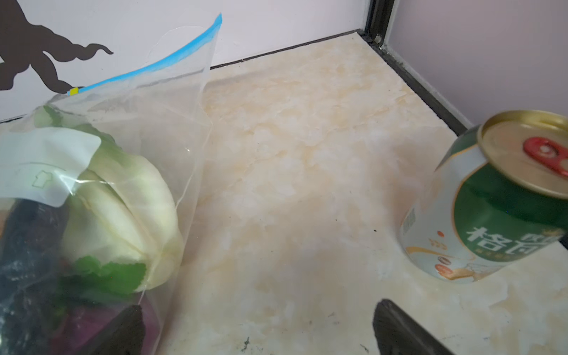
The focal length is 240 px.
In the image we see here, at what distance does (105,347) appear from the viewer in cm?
6.7

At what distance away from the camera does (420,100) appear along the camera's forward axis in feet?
1.083

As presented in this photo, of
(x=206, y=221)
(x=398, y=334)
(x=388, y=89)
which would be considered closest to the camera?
(x=398, y=334)

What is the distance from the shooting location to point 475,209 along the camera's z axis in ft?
0.468

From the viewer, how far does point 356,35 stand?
1.427ft

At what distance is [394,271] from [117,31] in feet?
1.680

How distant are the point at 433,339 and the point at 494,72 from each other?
345 mm

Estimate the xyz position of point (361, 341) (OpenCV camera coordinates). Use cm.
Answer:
(5.6, 11.4, 18.5)

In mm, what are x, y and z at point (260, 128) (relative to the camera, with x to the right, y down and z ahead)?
(-34, -63, 321)

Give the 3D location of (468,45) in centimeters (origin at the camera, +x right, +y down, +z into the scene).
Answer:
(23.2, -15.7, 33.1)

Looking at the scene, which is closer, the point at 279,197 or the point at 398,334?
the point at 398,334

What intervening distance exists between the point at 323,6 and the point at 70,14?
0.422 m

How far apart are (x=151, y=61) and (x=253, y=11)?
0.204m

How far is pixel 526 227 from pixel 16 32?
2.067ft

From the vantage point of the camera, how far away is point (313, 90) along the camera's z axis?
357mm

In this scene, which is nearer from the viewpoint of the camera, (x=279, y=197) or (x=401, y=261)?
(x=401, y=261)

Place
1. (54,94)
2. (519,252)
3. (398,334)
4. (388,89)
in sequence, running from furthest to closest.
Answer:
(54,94) → (388,89) → (519,252) → (398,334)

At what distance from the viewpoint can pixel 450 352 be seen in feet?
0.234

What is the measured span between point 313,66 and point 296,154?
17.9 centimetres

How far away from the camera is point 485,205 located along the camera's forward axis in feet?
0.453

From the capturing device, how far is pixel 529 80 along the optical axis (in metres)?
0.277

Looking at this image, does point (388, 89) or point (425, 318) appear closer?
point (425, 318)

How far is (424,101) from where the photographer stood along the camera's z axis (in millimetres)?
331
